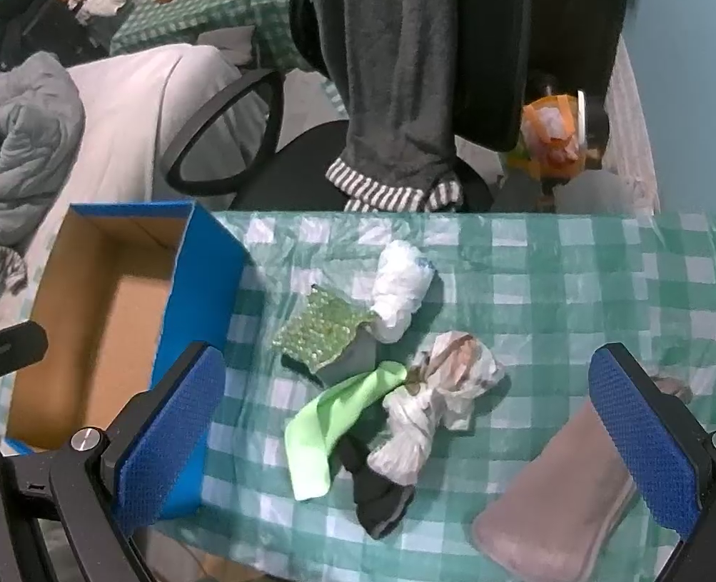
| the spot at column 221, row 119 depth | 126 centimetres |
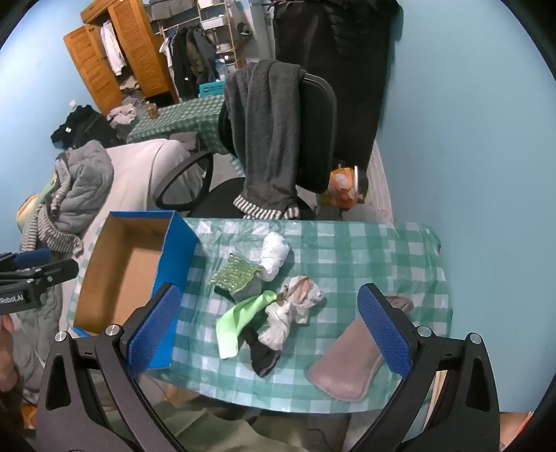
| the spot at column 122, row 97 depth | 188 centimetres |
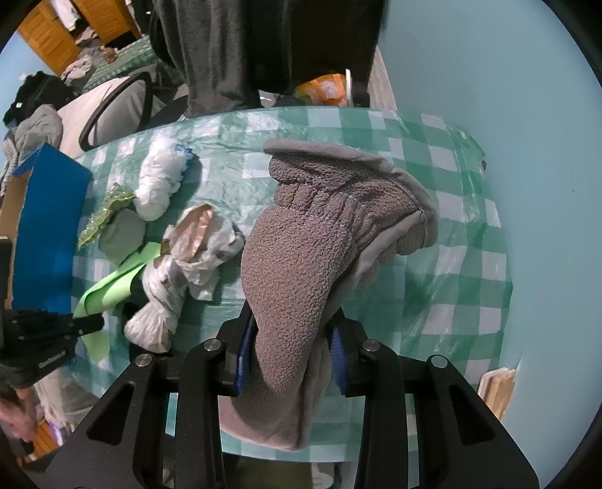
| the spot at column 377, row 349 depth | 7 centimetres |
